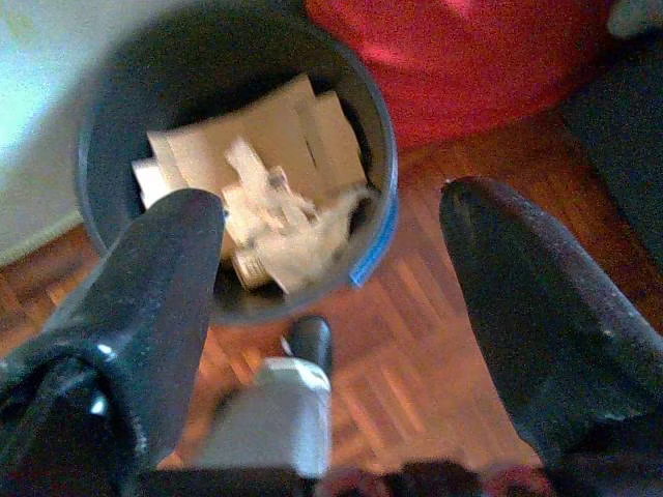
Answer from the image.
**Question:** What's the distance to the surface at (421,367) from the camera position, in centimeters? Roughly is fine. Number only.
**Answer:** 61

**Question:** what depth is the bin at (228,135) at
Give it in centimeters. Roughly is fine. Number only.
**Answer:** 44

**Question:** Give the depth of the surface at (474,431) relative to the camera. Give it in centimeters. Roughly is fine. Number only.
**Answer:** 60

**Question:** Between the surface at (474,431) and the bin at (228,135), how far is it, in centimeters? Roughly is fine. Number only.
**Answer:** 52

